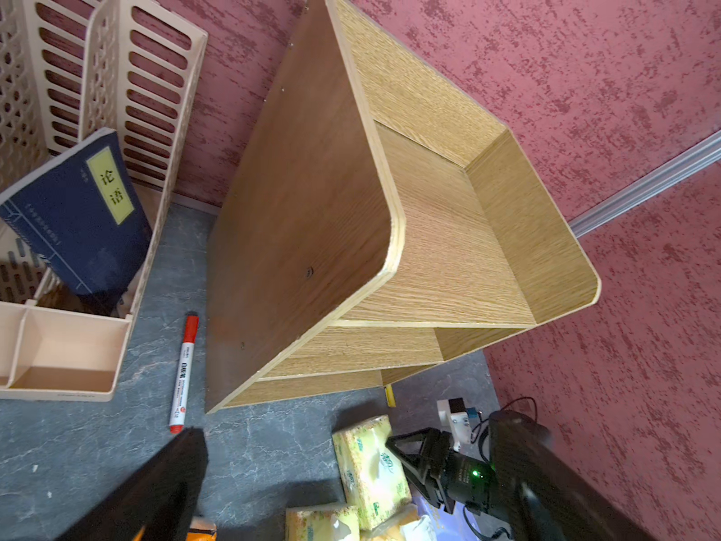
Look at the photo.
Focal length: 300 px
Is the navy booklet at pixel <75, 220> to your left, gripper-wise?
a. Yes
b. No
a

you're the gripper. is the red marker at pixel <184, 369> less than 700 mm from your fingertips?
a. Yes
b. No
a

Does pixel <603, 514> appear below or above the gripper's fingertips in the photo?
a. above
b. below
b

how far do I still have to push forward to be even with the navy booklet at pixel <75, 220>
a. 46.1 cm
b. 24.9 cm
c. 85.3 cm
b

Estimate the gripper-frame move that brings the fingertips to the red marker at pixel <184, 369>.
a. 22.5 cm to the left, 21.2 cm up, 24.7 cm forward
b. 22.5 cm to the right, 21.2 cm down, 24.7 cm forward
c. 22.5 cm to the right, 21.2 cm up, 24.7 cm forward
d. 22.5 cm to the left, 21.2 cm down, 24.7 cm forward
d

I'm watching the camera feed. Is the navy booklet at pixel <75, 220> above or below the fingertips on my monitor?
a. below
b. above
b

